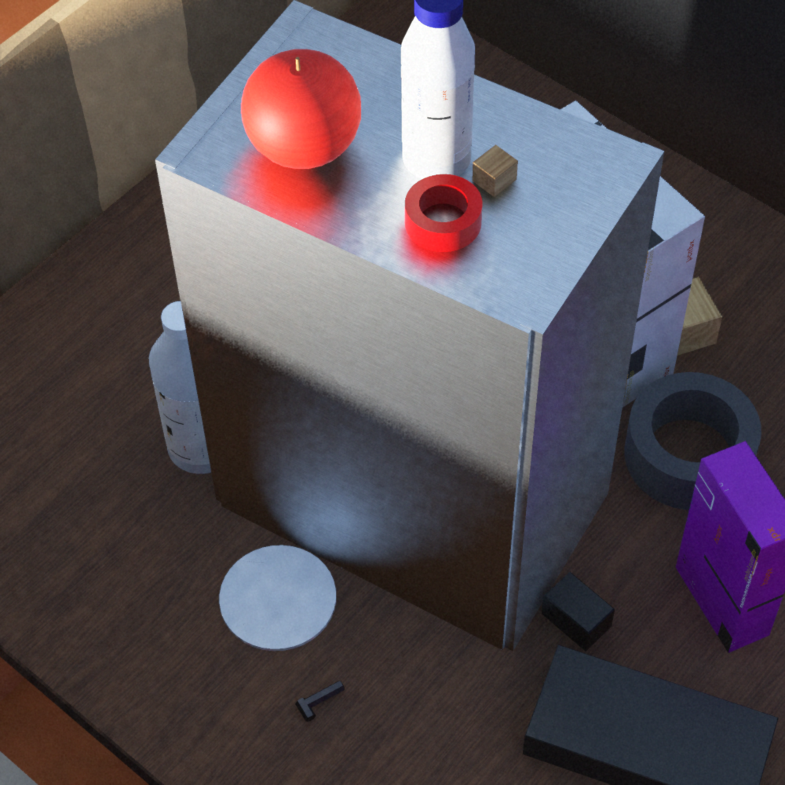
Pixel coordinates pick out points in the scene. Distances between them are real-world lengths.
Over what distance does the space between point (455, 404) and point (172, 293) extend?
0.548 m

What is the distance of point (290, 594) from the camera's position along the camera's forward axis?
1.544m

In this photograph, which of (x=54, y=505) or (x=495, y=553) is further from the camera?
(x=54, y=505)

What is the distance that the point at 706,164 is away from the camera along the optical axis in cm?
192.5

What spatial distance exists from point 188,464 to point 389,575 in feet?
0.712

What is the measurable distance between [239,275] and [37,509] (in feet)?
1.380

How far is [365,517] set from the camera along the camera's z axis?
4.808 feet

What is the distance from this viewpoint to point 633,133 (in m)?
1.843

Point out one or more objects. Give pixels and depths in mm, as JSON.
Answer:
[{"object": "bottle", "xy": [437, 89], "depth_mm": 1148}]

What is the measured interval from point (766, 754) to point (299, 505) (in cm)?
42.7

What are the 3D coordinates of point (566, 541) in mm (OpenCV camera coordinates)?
(146, 125, 1520)

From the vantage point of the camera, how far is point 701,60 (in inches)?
71.82

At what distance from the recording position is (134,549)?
1575 mm

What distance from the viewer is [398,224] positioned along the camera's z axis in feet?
3.938

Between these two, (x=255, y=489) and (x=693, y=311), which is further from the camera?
(x=693, y=311)

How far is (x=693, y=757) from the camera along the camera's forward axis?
142.0cm

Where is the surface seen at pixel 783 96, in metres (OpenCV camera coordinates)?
(0.383, -0.291, 1.778)

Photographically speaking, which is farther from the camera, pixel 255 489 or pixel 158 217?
pixel 158 217
